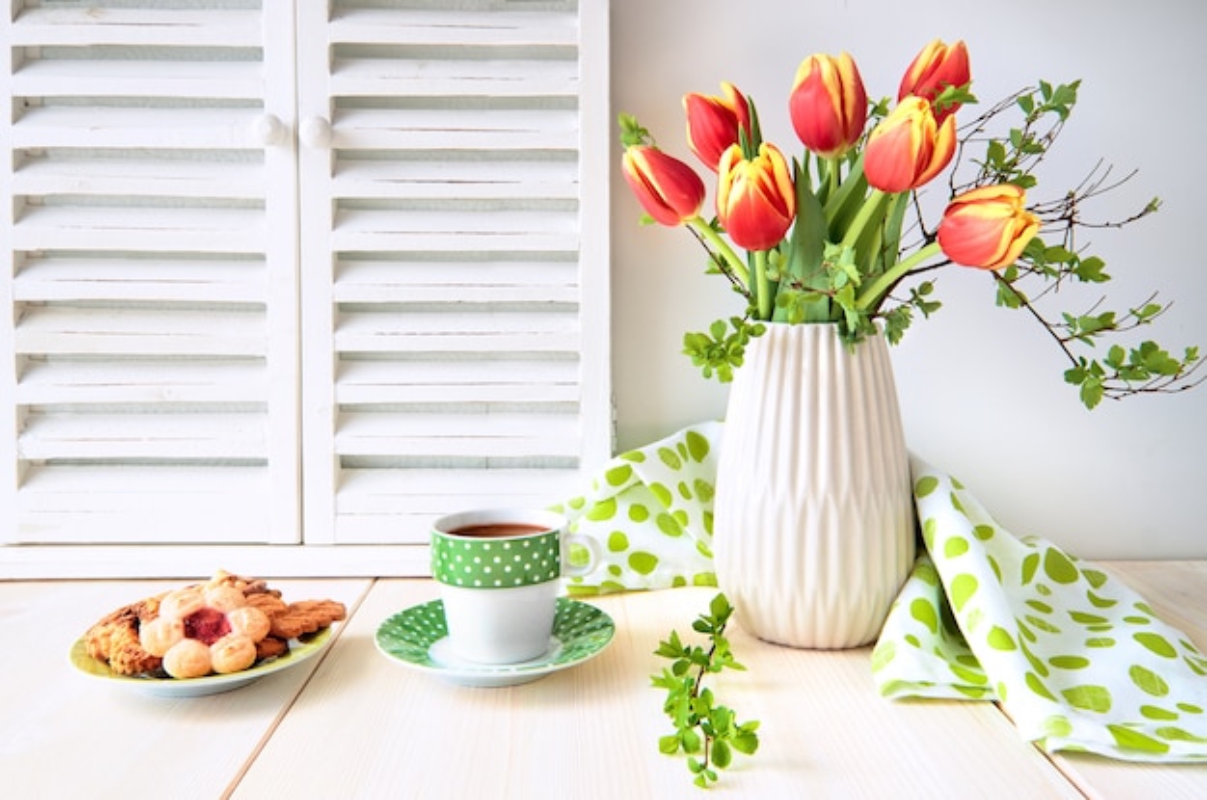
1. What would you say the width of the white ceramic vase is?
119 mm
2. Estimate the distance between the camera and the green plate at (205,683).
1040 mm
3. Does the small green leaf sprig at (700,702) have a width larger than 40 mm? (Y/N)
Y
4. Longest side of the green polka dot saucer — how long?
141 mm
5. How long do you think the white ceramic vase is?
198 mm
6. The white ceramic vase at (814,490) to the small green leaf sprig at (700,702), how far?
185 mm
